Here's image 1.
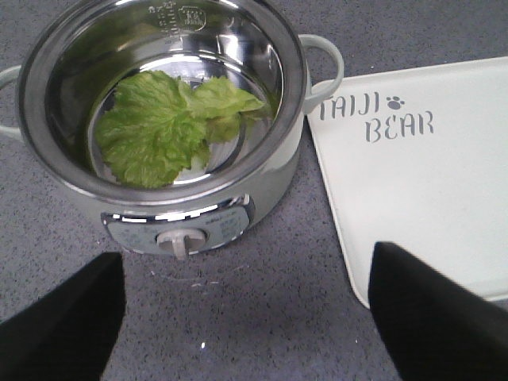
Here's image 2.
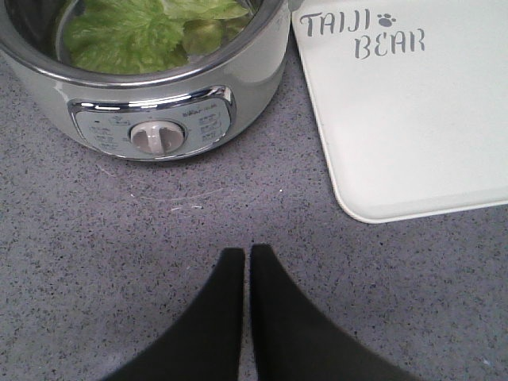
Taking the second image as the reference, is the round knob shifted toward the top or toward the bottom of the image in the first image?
Toward the bottom.
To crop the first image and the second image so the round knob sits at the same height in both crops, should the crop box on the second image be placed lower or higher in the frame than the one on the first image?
Higher.
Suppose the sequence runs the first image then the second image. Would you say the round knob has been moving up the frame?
Yes.
